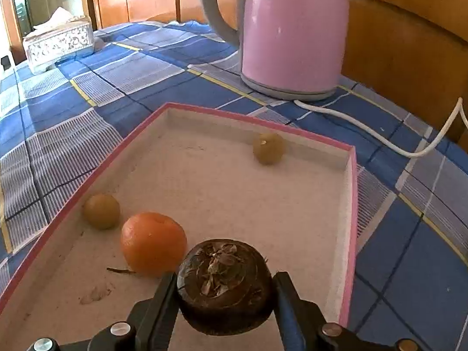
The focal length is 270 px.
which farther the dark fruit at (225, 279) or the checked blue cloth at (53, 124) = checked blue cloth
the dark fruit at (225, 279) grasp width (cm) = 4
